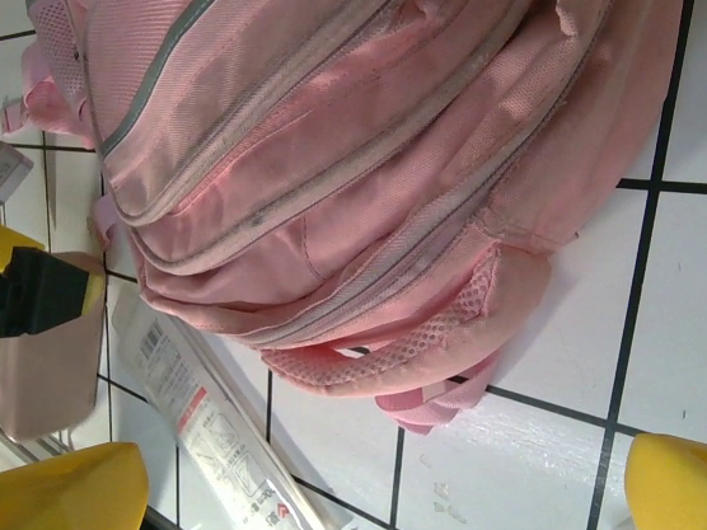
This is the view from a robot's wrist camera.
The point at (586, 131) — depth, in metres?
About 0.161 metres.
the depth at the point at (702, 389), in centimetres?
Roughly 18.5 centimetres from the viewpoint.
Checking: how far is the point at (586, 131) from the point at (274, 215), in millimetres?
115 millimetres
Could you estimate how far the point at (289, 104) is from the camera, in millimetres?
Its depth is about 186 millimetres.
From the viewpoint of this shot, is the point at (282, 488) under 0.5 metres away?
yep
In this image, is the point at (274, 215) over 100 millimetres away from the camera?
yep
